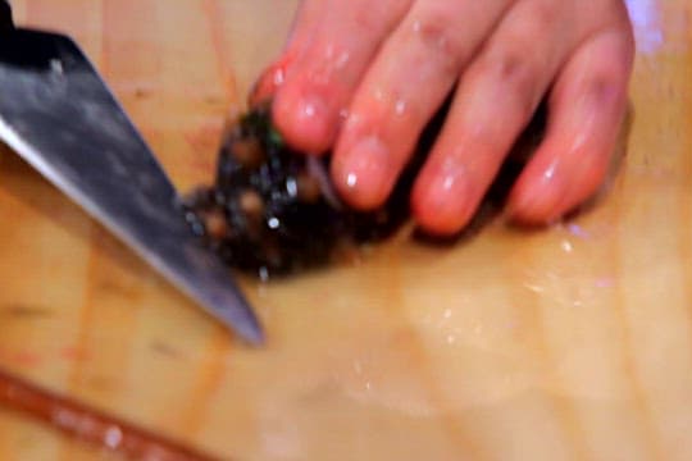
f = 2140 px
From the camera, how far is the dark food item? Tell me briefly.
Answer: The depth is 0.526 m.
how far apart the dark food item @ [301, 201] and the point at [300, 133]
Tell me briefly.
Answer: Roughly 0.017 m.
what is distance of the point at [322, 386] to the camera
Tell me briefly.
Answer: The depth is 0.507 m.
Depth to the point at [634, 258], please. Tell me briefly.
Answer: 0.553 m or so.
Find the distance between the point at [554, 369] and the camera. Tell me briefly.
Answer: 0.520 m or so.
what depth is the point at [300, 133] at
Tell me briefly.
Answer: 0.530 m.
